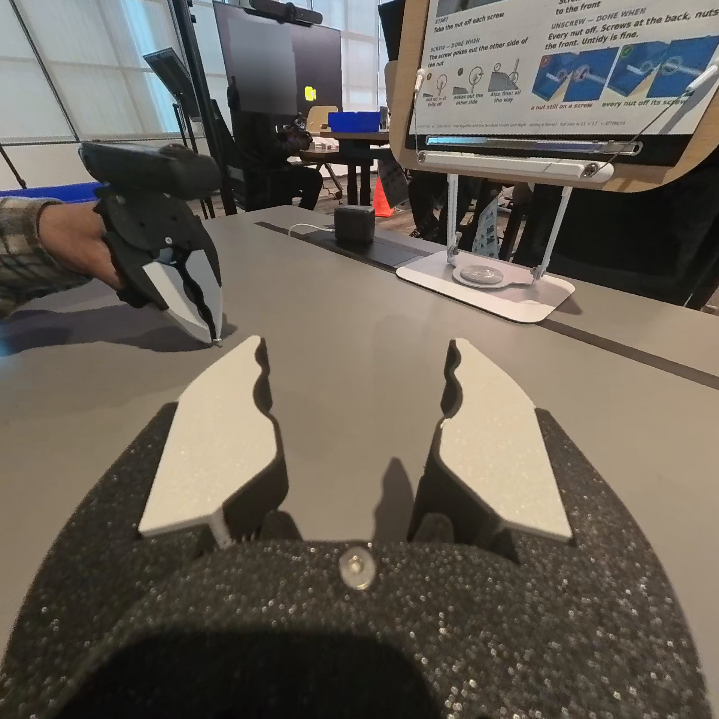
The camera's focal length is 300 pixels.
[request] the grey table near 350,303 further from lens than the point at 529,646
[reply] yes
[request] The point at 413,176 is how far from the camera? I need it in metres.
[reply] 2.317
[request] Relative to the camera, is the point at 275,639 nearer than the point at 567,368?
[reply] yes
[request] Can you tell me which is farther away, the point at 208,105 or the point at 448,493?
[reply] point at 208,105
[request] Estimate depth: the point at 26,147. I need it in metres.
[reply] 3.305
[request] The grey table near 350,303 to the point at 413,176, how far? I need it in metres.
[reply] 2.367
